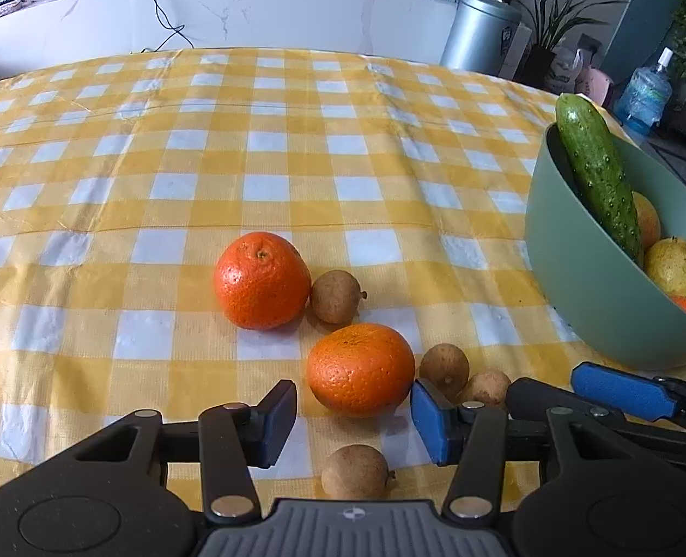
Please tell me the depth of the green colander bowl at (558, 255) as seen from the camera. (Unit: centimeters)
It's about 20.1 centimeters away.
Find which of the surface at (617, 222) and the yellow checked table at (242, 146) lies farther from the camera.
It's the yellow checked table at (242, 146).
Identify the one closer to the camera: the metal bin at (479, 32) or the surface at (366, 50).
It looks like the metal bin at (479, 32) is nearer.
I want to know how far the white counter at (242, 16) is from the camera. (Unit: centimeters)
The camera is 129.1 centimeters from the white counter at (242, 16).
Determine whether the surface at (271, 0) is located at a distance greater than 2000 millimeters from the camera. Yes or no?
no
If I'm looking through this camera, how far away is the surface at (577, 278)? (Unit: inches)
Roughly 7.5 inches.
